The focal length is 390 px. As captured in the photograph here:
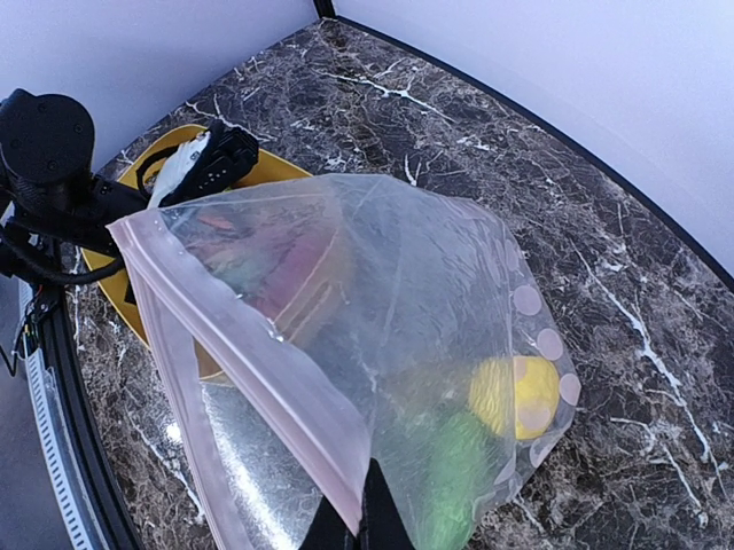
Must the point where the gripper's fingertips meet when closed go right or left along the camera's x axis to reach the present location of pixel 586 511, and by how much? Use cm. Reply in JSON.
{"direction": "right", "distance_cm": 20.5}

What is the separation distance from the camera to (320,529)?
6.3cm

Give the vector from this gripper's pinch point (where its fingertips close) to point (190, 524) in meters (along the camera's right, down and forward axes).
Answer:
(-0.174, 0.209, 0.237)

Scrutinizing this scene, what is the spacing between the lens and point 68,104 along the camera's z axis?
6.59 inches

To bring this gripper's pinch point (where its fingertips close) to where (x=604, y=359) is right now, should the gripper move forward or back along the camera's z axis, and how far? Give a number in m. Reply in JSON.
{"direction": "forward", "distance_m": 0.229}

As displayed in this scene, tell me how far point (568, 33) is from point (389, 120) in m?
0.269

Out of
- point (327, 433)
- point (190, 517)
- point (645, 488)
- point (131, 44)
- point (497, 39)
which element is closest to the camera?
point (327, 433)

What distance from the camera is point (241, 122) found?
59.5cm

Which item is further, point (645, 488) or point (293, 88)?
point (293, 88)

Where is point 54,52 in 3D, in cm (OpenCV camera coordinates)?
(-53.9, -40.0, 47.7)

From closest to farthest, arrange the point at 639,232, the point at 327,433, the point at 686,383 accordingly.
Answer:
the point at 327,433
the point at 686,383
the point at 639,232

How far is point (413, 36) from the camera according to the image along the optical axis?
0.598 meters

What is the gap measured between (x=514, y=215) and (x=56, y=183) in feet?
1.374

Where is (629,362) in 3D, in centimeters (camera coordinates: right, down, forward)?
(26.6, 8.5, 31.4)

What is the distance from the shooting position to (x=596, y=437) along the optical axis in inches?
11.55

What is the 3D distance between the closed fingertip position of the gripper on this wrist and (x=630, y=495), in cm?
33.5

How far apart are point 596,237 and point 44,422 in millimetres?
768

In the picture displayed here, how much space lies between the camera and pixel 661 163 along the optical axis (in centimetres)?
35.0

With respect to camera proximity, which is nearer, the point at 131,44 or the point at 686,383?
the point at 686,383

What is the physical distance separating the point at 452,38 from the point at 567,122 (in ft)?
0.740

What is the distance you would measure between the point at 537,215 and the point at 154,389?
19.13 inches

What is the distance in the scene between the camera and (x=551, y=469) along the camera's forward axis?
292mm

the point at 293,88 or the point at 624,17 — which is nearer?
the point at 624,17

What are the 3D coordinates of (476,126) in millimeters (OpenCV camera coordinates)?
(160, -199, 482)

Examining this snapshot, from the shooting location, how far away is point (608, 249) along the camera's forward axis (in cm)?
36.9

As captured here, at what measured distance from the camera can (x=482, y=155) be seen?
1.507ft

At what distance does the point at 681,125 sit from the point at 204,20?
791 mm
